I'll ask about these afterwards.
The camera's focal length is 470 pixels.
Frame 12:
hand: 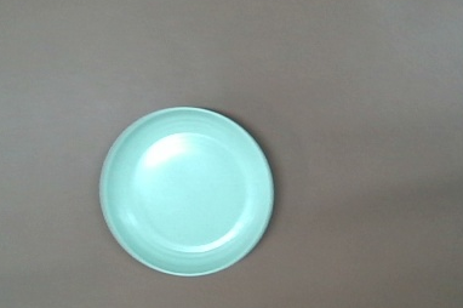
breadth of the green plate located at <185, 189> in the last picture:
0.203 m
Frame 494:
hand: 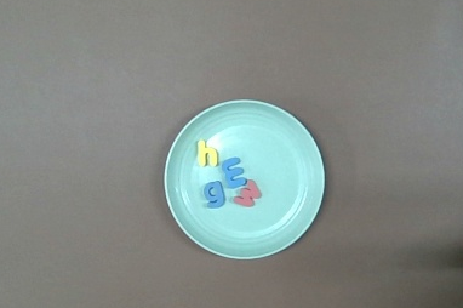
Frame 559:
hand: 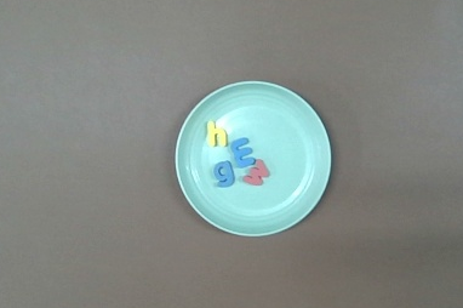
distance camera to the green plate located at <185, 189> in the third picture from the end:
0.567 m
